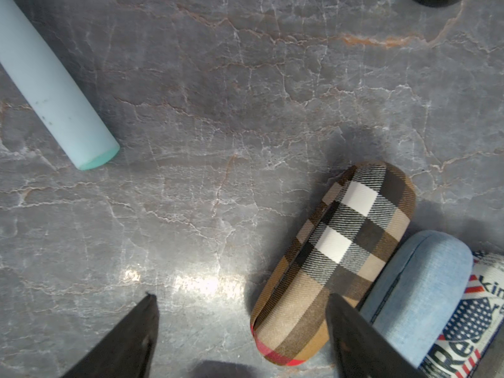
- distance camera the plaid case at pixel (339,252)
Report lengths in centimetres. No need to be exact.
= 14
